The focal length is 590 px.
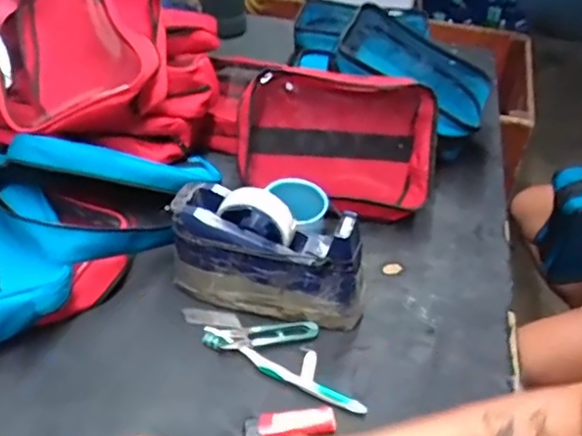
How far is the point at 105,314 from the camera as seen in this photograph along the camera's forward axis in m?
0.621

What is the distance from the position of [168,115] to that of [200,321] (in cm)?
28.2

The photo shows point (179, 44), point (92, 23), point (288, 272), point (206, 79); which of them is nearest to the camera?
point (288, 272)

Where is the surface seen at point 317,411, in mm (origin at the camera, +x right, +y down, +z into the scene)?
(24, 175, 532)

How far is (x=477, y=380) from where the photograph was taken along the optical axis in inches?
22.89

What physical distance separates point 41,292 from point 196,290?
0.159 metres

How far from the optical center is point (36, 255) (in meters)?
0.576

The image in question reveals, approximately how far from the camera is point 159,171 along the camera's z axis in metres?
0.683

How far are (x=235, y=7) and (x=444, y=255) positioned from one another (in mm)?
754

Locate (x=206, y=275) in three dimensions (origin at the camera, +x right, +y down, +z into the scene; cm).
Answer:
(-9.0, 6.1, 62.5)

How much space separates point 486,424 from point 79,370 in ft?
1.235

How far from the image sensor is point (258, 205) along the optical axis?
0.590 meters

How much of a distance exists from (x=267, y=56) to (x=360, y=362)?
0.907m

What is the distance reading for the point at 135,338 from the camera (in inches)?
23.17

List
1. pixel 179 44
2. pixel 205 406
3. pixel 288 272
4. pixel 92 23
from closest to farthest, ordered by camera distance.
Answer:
pixel 205 406
pixel 288 272
pixel 92 23
pixel 179 44

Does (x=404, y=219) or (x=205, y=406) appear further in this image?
(x=404, y=219)

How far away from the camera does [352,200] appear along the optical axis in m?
0.741

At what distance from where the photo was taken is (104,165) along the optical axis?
2.169ft

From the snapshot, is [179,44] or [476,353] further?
[179,44]

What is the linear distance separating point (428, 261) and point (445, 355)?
5.56 inches

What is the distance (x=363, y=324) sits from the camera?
626 millimetres

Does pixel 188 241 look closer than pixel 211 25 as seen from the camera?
Yes

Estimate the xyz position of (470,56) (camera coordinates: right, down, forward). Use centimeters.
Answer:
(35.6, -32.0, 115.1)
